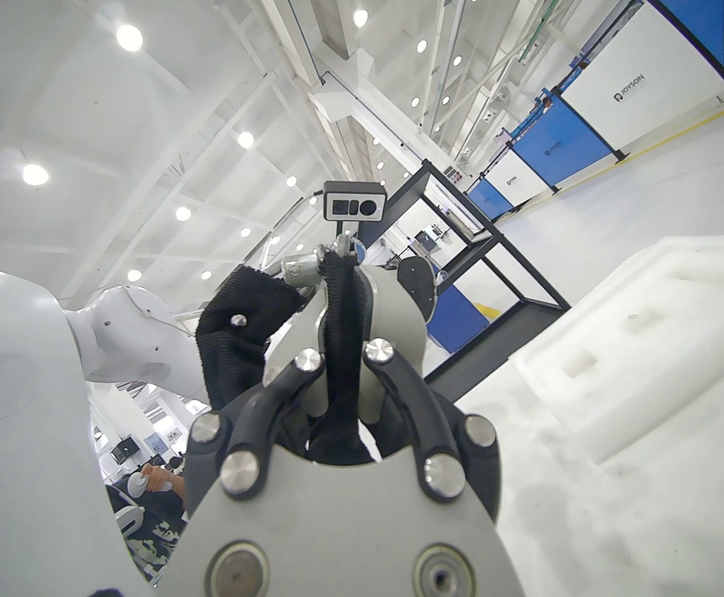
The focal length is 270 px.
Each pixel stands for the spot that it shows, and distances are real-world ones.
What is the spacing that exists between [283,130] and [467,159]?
13.981ft

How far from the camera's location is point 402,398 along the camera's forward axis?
0.074 m

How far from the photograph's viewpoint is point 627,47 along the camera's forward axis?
85.21 inches

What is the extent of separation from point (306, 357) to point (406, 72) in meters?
6.831

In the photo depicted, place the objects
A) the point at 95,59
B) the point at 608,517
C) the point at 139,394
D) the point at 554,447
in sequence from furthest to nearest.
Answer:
the point at 139,394 → the point at 95,59 → the point at 554,447 → the point at 608,517

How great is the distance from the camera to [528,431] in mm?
358

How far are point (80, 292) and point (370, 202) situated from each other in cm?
585.4

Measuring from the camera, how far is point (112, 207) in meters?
3.862

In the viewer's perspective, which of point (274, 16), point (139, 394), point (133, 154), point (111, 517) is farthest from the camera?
point (139, 394)

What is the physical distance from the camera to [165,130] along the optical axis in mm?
3655

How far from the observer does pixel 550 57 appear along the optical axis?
172.30 inches

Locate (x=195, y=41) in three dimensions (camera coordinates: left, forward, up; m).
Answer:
(1.938, 3.122, 3.034)

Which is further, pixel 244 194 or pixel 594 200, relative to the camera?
pixel 244 194

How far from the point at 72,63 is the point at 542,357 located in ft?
15.017

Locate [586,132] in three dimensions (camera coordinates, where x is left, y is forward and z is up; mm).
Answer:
(-2912, 3141, 1943)

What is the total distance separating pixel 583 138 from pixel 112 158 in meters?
6.159

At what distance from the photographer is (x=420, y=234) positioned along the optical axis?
5.603 metres

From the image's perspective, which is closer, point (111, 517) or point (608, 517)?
point (608, 517)

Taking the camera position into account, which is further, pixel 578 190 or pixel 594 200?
pixel 578 190

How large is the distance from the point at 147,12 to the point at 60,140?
1.763m

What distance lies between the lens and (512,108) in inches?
216.19

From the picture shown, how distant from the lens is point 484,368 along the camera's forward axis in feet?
3.321

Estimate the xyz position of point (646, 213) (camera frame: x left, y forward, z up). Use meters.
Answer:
(-2.164, 1.823, 0.545)
